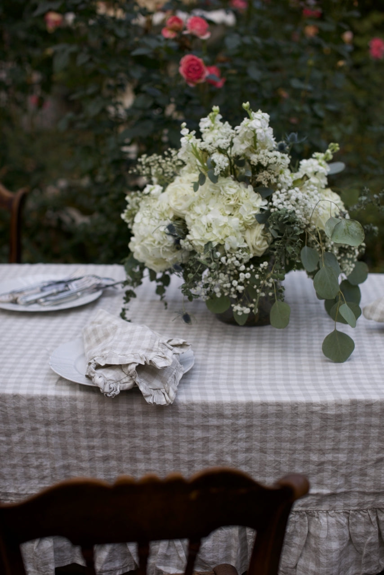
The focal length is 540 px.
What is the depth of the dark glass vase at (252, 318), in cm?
125.6
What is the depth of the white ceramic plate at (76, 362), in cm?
107.6
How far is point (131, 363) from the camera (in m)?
0.984
